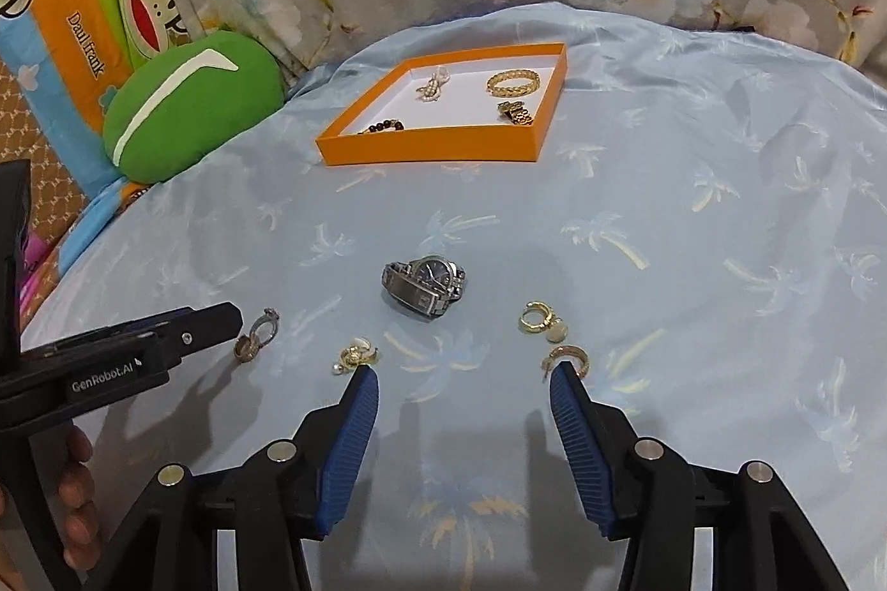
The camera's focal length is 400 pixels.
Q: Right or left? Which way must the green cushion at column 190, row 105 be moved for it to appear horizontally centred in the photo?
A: Right.
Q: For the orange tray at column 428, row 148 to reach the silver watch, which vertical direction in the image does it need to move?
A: Down.
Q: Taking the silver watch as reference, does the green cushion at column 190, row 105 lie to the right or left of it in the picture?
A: Left.
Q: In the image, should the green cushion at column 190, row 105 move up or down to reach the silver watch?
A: Down.
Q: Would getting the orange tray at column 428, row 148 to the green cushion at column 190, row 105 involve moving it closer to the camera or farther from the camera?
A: Farther.
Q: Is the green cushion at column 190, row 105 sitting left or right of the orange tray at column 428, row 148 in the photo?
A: Left.
